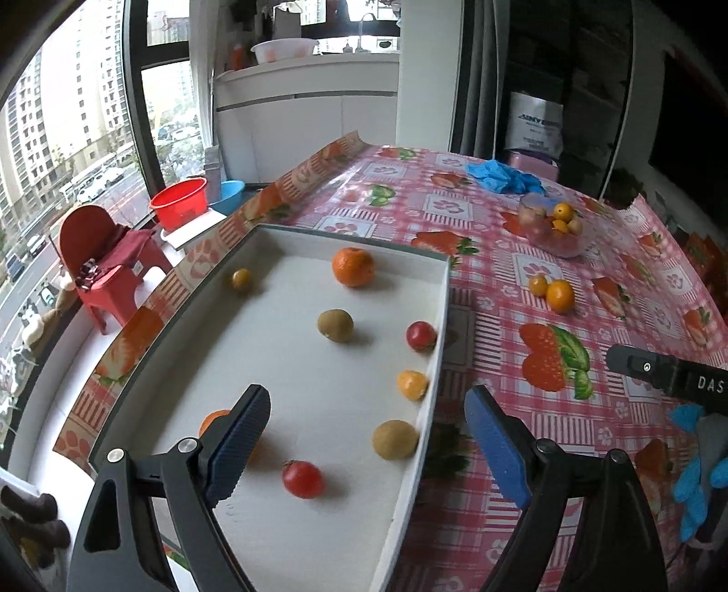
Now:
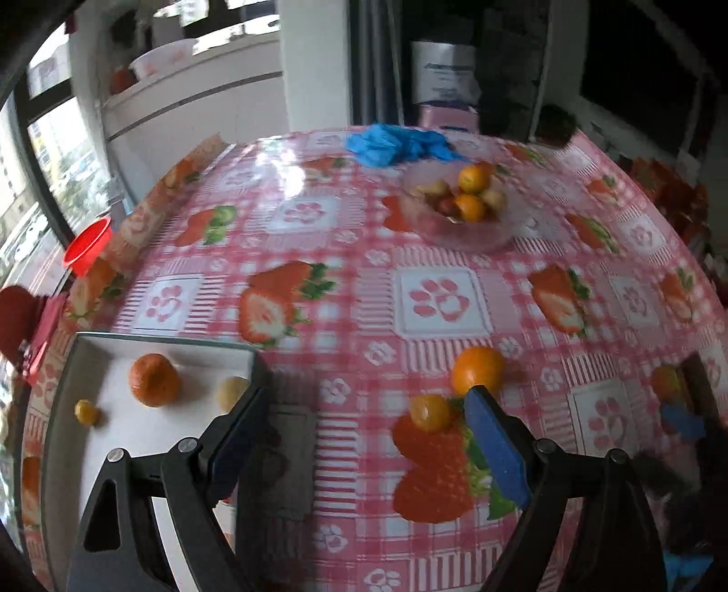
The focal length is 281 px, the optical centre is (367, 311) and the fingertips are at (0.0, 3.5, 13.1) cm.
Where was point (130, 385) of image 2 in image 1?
[334, 264]
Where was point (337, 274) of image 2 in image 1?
[478, 245]
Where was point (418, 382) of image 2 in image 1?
[532, 311]
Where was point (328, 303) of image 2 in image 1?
[475, 259]
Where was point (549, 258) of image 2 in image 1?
[605, 273]
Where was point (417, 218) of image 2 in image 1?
[530, 225]
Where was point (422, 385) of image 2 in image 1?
[534, 313]
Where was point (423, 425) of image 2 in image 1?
[536, 331]
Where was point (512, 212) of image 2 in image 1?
[583, 241]
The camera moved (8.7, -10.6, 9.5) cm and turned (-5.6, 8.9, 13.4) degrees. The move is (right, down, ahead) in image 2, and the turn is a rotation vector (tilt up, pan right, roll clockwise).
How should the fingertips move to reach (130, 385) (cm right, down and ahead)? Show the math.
Match in image 1: (334, 264)
Lens distortion: too large to triangulate
Depth by eye ≈ 13.8 cm
Right of the camera ≈ -16.4 cm
Down from the camera ≈ 5.1 cm
From the fingertips = (right, down, depth) - fingertips = (-16.4, 5.1, 13.8) - (0.0, 3.5, 13.1) = (-16.4, 1.6, 0.7) cm
Between the fingers? no
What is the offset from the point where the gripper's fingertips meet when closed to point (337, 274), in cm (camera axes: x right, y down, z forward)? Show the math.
Match in image 1: (478, 245)
Lens distortion: too large to triangulate
Depth by eye ≈ 23.2 cm
Right of the camera = (x - centre x) × depth / focal length = (337 - 367) × 23.2 / 281 = -2.5 cm
Down from the camera = (y - centre y) × depth / focal length = (274 - 311) × 23.2 / 281 = -3.1 cm
From the fingertips = (right, down, depth) - fingertips = (-2.5, -3.1, 23.2) - (0.0, 3.5, 13.1) = (-2.5, -6.6, 10.1) cm
Between the fingers? no
